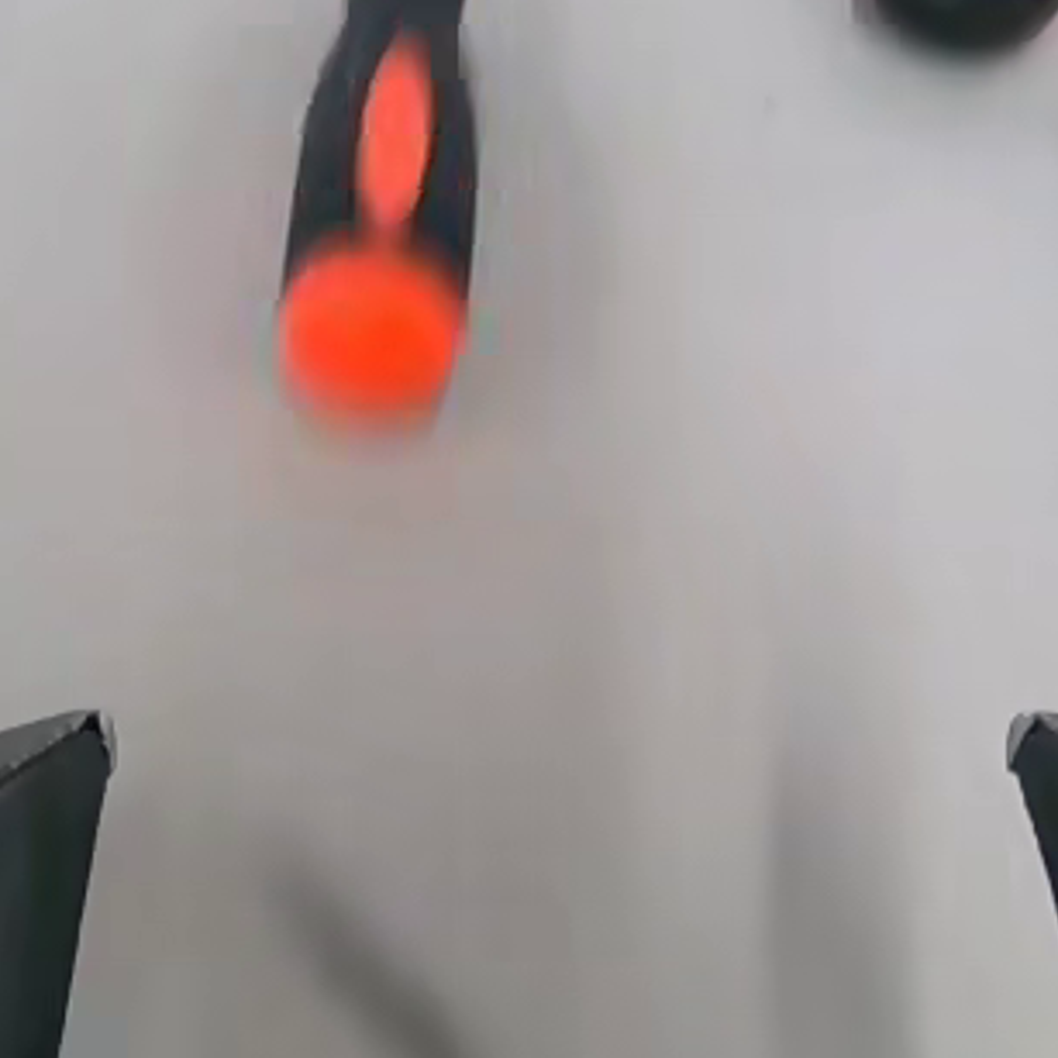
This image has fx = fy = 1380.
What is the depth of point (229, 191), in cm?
17.0
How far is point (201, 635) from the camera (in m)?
0.15
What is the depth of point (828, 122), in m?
0.20
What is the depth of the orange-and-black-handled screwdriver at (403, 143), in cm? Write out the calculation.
True size ≈ 2.1 cm
Opposite edges: (304, 135), (473, 149)
Size in the image = sqrt((473 - 304)^2 + (149 - 135)^2) = 170 px
Distance = focal length * true size / size in the image = 1380 * 2.1 / 170 = 17.0 cm
